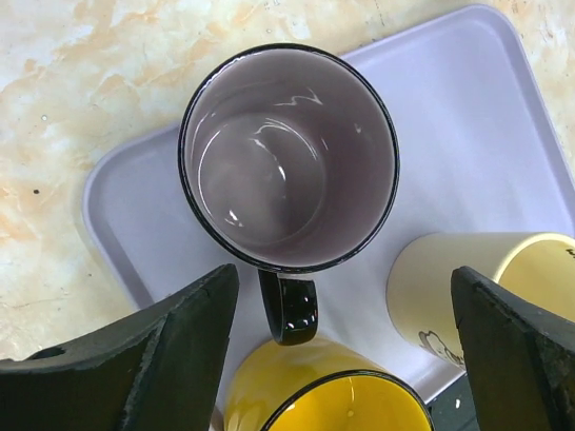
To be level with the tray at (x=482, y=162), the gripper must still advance 14.6 centimetres.
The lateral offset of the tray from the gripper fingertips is 10.0 centimetres right.
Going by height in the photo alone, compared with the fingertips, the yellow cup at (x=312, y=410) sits lower.
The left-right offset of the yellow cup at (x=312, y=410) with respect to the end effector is 1.8 centimetres left.
